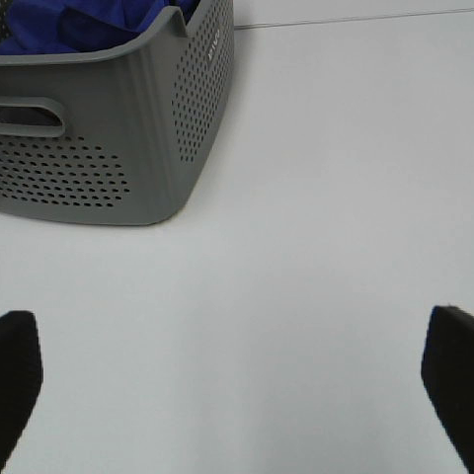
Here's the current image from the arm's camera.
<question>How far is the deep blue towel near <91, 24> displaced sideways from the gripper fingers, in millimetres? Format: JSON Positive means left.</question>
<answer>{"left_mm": 134}</answer>
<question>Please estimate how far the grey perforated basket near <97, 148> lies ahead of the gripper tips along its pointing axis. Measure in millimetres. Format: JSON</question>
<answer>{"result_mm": 274}</answer>
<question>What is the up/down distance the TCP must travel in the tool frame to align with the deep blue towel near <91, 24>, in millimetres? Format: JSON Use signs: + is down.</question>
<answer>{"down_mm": -77}</answer>
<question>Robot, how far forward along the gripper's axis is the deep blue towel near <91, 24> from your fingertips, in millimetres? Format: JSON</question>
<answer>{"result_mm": 422}</answer>
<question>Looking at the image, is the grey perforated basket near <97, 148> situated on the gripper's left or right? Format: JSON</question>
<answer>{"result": "left"}</answer>
